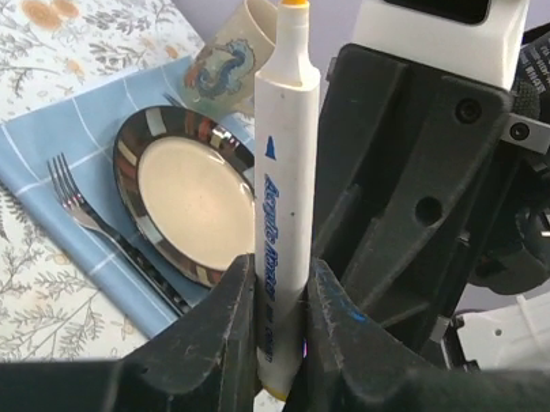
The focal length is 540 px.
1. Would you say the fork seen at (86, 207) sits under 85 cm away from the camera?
yep
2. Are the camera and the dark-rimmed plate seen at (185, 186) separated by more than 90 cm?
nope
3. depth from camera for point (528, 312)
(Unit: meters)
About 0.480 m.
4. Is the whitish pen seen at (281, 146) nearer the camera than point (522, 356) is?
yep
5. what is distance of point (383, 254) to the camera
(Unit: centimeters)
Estimated at 15.6 cm.
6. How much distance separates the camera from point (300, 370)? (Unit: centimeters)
13.3 cm or so.
